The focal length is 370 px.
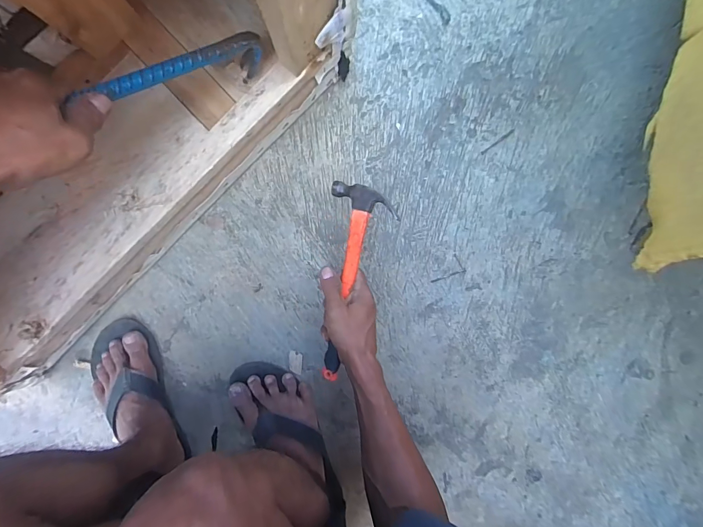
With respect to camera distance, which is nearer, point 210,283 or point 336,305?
point 336,305

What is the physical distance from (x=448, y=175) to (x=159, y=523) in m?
0.552

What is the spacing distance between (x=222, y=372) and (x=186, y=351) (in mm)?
70

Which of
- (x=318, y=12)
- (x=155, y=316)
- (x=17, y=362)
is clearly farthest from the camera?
(x=155, y=316)

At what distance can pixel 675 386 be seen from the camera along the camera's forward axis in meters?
0.621

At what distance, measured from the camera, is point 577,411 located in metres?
0.618

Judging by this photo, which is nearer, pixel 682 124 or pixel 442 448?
pixel 682 124

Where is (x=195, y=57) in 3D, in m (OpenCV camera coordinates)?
(-0.156, -0.205, 0.369)

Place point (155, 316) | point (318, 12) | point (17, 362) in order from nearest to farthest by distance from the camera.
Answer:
point (318, 12) < point (17, 362) < point (155, 316)

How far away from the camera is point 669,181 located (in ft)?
1.407

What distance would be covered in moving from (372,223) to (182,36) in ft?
1.180

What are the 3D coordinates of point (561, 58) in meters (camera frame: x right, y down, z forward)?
(0.329, -0.320, 0.578)

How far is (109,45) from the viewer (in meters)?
0.461

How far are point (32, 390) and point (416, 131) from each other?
769 millimetres

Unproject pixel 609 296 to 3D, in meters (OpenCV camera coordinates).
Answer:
(0.428, 0.054, 0.613)

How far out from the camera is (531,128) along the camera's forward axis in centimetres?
58.7

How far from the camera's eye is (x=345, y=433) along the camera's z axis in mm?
615

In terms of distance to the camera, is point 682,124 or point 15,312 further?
point 15,312

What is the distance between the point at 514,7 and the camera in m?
0.576

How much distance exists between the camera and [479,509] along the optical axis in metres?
0.620

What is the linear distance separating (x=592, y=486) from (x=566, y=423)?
11.9 cm

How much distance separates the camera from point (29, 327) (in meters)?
0.489

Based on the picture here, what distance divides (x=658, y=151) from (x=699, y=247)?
13.2 cm
